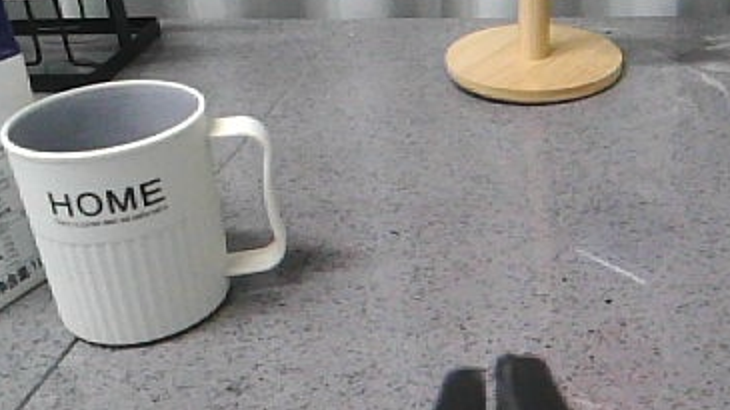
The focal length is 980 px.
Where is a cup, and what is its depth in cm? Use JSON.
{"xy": [113, 159], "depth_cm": 39.2}
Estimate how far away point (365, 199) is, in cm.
54.6
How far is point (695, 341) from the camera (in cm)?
41.7
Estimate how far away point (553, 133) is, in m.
0.61
